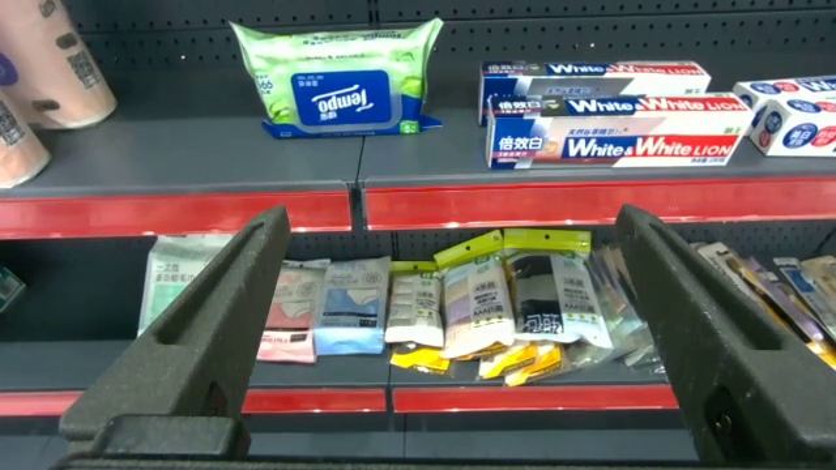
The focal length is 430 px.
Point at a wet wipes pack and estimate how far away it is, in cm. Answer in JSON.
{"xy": [341, 80], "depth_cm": 40.6}
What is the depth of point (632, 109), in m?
0.363
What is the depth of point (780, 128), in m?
0.394
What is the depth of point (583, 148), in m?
0.379
